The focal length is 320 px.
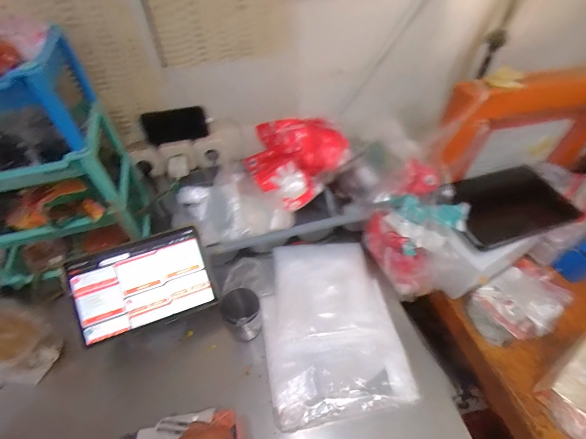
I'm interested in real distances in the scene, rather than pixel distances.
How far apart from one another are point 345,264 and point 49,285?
2.253 feet

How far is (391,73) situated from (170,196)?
66.0cm

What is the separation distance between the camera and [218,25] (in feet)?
2.26

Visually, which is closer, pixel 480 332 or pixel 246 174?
pixel 480 332

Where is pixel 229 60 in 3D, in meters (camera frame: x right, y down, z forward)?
(-0.149, -0.375, 0.745)

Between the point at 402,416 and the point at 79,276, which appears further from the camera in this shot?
the point at 79,276

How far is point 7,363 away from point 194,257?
1.162 feet

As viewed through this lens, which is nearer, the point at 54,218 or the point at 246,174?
the point at 54,218

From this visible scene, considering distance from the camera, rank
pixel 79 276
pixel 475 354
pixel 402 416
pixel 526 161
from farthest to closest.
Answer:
pixel 526 161
pixel 475 354
pixel 79 276
pixel 402 416

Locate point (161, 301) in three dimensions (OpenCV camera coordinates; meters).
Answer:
(-0.257, 0.161, 0.619)

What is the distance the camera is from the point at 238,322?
1.981 ft

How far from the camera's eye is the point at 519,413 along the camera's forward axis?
569mm

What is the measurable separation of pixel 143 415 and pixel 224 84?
72.7 cm

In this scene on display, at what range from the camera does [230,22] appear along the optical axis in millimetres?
693

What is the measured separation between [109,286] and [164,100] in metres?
0.45

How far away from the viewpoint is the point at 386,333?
0.63 metres

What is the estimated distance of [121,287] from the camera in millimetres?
613

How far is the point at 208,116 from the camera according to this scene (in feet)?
2.63

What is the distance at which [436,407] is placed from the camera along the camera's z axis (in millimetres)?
546

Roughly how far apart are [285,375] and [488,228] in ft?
1.89

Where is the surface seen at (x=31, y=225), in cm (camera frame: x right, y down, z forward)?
(-52.8, 1.3, 63.9)

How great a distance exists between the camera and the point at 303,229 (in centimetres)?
72.2

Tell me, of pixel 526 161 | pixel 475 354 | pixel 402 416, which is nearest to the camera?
pixel 402 416
